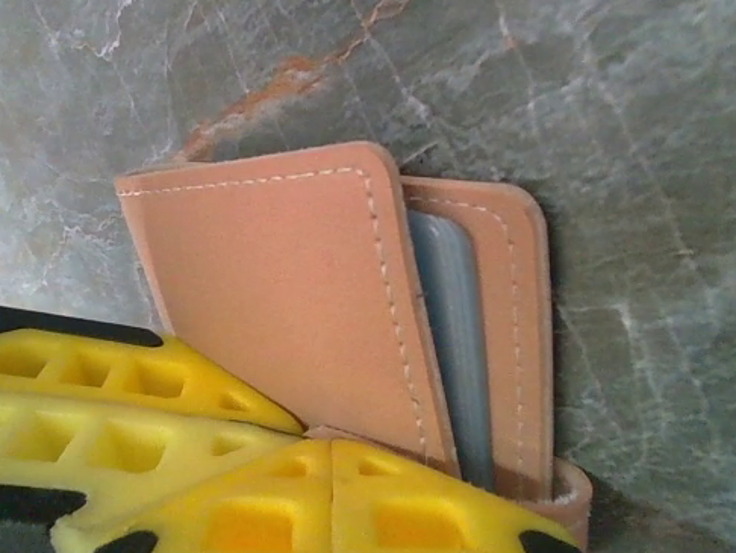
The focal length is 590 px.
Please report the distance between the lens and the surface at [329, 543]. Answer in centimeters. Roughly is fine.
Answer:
Approximately 6 cm.
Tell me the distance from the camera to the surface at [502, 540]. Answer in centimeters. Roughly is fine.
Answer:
Approximately 6 cm.
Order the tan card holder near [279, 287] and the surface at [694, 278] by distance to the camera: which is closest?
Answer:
The surface at [694, 278].
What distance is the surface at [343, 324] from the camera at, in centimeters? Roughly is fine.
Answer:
Approximately 9 cm.
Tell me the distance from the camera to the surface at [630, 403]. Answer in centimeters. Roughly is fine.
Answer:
Approximately 8 cm.
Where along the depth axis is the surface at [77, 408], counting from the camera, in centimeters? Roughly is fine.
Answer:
Approximately 9 cm.
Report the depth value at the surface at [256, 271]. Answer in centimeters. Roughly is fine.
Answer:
Approximately 9 cm.
